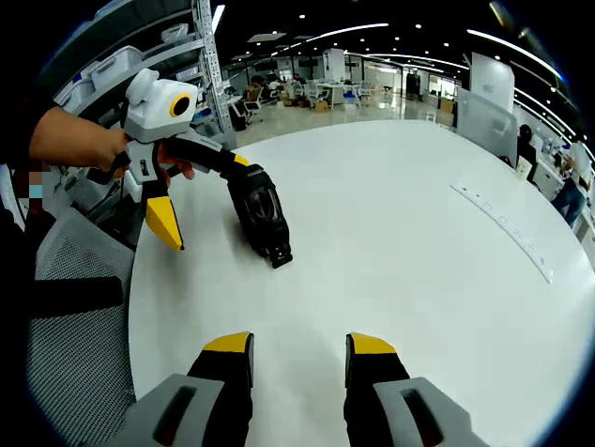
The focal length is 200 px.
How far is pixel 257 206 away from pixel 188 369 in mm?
184

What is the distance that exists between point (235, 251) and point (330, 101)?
15.025 ft

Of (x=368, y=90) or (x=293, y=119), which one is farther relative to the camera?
(x=368, y=90)

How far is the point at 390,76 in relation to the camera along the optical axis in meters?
3.953

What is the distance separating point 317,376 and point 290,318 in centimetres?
5.9

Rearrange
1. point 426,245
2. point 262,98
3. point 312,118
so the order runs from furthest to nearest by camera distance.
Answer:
1. point 262,98
2. point 312,118
3. point 426,245

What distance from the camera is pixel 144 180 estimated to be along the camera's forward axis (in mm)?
133

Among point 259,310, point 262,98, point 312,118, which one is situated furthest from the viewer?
point 262,98

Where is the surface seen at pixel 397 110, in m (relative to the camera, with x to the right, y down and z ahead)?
(2.252, -2.632, 3.597)

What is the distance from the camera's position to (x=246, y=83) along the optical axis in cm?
442.5

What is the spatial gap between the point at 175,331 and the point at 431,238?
0.318 metres

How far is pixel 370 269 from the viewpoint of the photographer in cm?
19.4

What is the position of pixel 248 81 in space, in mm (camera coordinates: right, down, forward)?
(-1376, -4003, 4401)

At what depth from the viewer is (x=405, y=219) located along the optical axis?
238mm

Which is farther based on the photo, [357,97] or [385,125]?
[357,97]

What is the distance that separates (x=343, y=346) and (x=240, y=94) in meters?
5.856

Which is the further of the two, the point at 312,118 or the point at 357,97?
the point at 357,97

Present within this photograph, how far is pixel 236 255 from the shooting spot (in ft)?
0.750

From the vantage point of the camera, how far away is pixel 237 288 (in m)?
0.196

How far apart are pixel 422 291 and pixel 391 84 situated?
242.08 inches

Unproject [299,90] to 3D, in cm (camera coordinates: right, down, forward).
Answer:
(4.5, -330.3, 413.5)

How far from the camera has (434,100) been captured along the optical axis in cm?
361.7

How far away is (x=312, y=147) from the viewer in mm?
443
